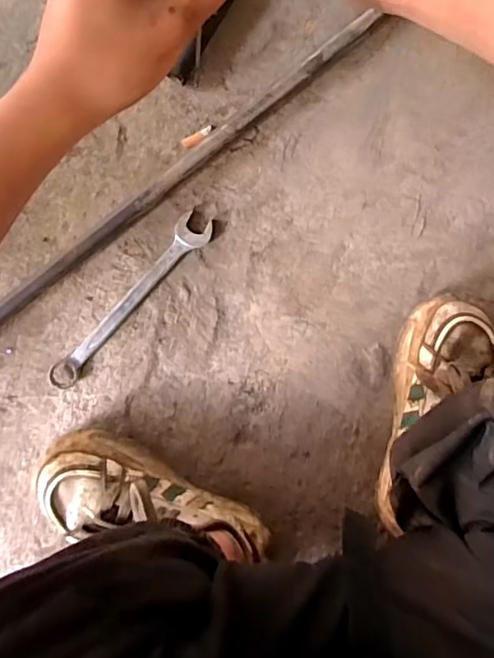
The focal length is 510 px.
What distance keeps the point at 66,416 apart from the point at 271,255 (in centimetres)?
29.4

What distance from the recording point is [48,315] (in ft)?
1.886

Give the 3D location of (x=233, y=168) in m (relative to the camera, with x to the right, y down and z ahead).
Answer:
(-0.015, -0.185, 0.549)

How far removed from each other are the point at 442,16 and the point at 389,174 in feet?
1.218

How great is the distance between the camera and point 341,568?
459mm

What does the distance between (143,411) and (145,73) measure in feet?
1.450

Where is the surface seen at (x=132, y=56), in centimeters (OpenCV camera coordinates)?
(-5.4, -12.9, 21.6)

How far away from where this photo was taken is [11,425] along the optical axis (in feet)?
1.975

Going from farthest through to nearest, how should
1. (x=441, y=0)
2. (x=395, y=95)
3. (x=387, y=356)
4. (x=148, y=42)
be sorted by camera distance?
(x=387, y=356) → (x=395, y=95) → (x=148, y=42) → (x=441, y=0)

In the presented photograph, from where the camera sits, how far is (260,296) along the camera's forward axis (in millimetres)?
582

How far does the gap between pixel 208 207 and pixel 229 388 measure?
0.679ft

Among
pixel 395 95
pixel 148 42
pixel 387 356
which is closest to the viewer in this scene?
pixel 148 42

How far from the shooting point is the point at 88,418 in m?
0.599

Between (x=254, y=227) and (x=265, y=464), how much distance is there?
0.272 metres

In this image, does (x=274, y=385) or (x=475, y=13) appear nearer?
(x=475, y=13)

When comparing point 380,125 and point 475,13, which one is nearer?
point 475,13

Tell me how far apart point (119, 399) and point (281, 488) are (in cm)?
21.4

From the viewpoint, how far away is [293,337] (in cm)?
59.5

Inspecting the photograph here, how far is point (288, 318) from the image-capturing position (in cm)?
58.9

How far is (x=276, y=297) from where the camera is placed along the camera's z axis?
1.913 feet

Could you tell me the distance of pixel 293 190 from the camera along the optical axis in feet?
1.821

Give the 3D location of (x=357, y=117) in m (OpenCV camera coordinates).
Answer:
(0.126, -0.243, 0.543)

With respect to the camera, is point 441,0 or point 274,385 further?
point 274,385
